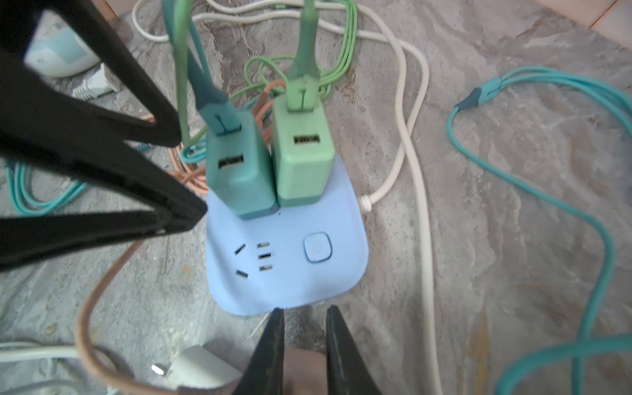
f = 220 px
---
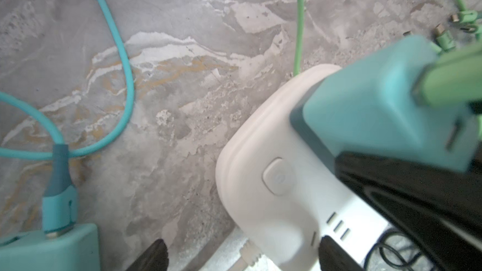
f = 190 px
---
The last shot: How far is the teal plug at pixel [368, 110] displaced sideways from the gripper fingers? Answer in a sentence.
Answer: The left-right offset of the teal plug at pixel [368, 110] with respect to the end effector is 3.6 centimetres right.
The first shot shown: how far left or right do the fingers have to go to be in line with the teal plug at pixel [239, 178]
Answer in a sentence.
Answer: I need to move sideways to line up with the teal plug at pixel [239, 178], and the move is 2.6 centimetres left.
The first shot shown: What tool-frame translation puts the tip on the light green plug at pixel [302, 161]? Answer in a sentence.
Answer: The fingertips will meet the light green plug at pixel [302, 161] after a gripper-frame move of 0.2 centimetres right, 5.5 centimetres up and 3.2 centimetres forward.
